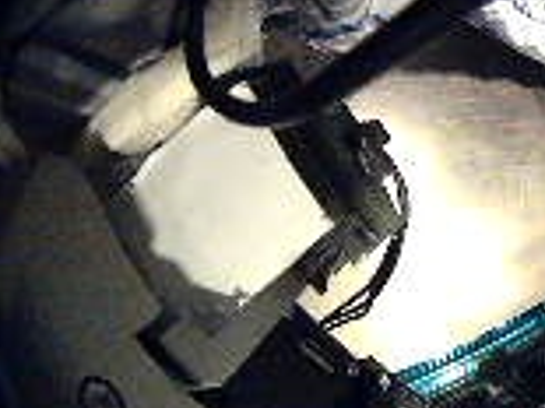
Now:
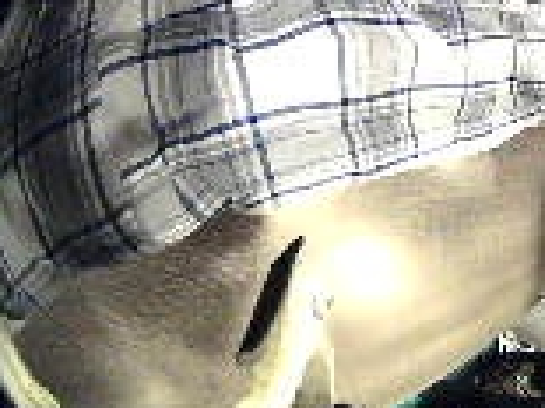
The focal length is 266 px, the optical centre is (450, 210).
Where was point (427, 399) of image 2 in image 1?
[485, 373]
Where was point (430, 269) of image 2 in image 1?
[444, 208]
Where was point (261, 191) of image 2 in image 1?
moved
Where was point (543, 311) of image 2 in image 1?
out of view
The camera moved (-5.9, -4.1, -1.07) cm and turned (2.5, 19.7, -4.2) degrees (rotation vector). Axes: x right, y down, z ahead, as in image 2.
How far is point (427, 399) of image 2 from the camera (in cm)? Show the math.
In image 1: (485, 373)
Lens distortion: too large to triangulate
Estimated depth ≈ 38.1 cm
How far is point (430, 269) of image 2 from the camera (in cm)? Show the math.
In image 1: (444, 208)
Lens distortion: small
Without the rotation = (444, 208) rotated by (-2.5, -19.7, 4.2) degrees = (348, 216)
Shift in x = 348 − 430 = -82 px
Pixels from centre = 348 − 450 = -102 px
Depth = (focal length × move right − pixels from centre × move ahead) ÷ shift = (266 × (-5.9) − (-102) × (-1.07)) ÷ (-82) = (-1569.4 − 109.14) ÷ (-82) = -1678.54 ÷ (-82) = 20.5 cm
